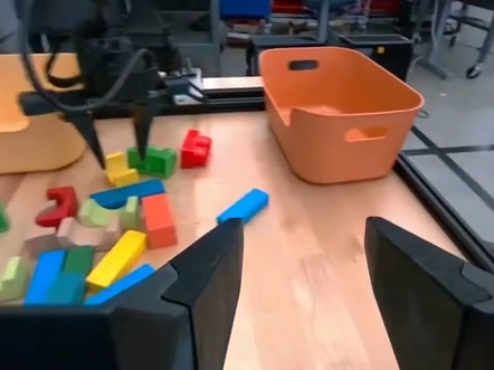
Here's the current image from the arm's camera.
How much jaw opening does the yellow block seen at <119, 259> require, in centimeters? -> 3.0cm
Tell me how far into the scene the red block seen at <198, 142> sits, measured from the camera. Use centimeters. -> 54.7cm
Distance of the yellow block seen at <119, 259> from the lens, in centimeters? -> 37.2cm
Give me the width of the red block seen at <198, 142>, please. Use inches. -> 1.6in
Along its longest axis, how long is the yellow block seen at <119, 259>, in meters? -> 0.075m
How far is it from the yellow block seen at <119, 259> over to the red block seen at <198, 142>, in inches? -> 8.9in
